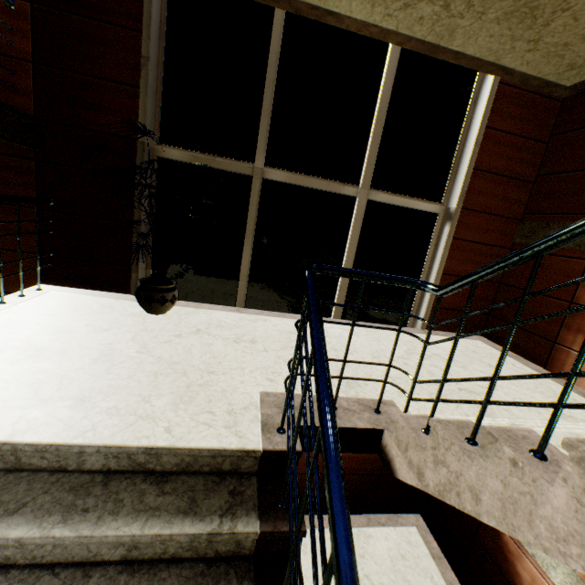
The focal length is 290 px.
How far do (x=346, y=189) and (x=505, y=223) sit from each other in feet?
7.64

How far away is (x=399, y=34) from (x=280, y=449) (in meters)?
4.10

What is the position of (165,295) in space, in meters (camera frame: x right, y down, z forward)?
(-1.30, 0.03, 3.00)

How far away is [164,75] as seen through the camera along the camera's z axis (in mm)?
3213

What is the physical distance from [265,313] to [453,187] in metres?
3.05

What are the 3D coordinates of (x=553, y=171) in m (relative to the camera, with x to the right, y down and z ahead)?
(3.35, -1.56, 3.76)

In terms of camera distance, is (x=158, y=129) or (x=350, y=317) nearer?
(x=158, y=129)

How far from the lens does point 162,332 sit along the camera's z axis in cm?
273

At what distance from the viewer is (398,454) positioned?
1737 mm

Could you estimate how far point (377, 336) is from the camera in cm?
365

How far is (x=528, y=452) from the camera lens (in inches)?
43.0

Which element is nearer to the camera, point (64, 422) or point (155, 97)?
point (64, 422)

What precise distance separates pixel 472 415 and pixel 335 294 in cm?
226

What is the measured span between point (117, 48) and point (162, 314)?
2.73 m

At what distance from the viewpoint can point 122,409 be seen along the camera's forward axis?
66.2 inches

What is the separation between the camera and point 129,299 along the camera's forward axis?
3428mm

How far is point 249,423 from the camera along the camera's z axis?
1.75 metres

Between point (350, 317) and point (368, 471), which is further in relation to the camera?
point (368, 471)

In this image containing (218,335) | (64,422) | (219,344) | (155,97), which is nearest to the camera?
(64,422)

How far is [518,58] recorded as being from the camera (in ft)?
10.4

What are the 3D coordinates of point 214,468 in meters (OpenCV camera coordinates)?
(-0.42, 0.95, 1.58)

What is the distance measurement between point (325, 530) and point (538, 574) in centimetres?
274

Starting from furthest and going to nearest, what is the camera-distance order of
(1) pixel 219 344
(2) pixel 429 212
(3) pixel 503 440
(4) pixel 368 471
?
(4) pixel 368 471, (2) pixel 429 212, (1) pixel 219 344, (3) pixel 503 440
